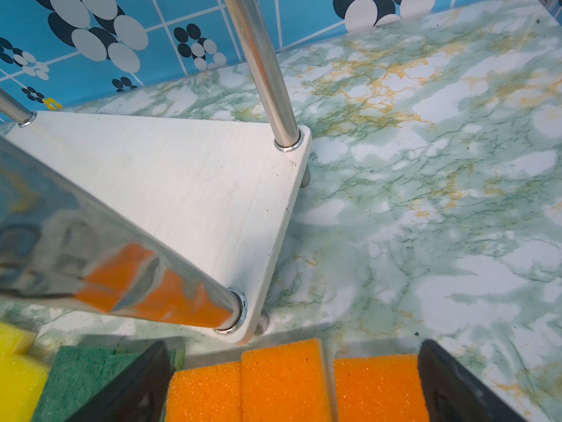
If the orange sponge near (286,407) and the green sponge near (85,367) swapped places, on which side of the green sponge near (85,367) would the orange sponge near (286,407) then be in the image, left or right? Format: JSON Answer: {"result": "left"}
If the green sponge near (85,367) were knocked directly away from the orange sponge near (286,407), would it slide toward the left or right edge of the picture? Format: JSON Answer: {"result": "left"}
